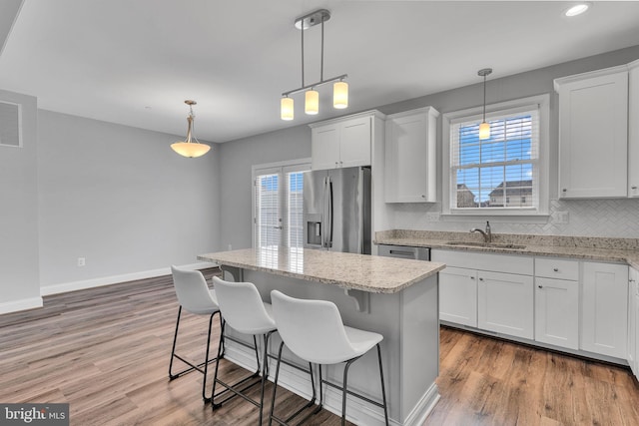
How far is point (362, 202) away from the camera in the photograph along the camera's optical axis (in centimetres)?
379

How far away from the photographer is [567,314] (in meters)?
2.67

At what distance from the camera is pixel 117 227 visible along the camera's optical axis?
5.25 metres

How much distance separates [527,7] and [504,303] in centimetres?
240

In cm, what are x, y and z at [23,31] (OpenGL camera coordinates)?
(-233, 143, -252)

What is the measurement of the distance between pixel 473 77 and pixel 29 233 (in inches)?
219

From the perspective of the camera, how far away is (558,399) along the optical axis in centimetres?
212

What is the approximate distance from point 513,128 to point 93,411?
4.36 meters

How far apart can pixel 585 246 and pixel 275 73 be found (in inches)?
136

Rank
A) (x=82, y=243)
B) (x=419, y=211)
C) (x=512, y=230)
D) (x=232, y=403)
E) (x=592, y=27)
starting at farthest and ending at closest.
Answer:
1. (x=82, y=243)
2. (x=419, y=211)
3. (x=512, y=230)
4. (x=592, y=27)
5. (x=232, y=403)

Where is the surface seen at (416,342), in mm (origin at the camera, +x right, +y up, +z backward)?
(574, -766, -1886)

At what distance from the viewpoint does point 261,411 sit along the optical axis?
5.85 ft

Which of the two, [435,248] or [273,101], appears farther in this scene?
[273,101]

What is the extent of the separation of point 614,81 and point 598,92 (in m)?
0.12

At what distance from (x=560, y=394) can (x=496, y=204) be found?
1934 millimetres

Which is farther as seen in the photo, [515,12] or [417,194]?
[417,194]

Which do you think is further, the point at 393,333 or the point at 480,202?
the point at 480,202

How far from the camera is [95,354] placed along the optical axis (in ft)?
9.28

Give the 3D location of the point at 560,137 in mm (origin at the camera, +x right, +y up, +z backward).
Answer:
(2197, 692, -2912)

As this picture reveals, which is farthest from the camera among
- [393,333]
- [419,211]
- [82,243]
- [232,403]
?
[82,243]

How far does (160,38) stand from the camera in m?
2.63

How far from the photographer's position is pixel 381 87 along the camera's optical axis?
3.70 m

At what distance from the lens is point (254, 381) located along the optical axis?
2363mm
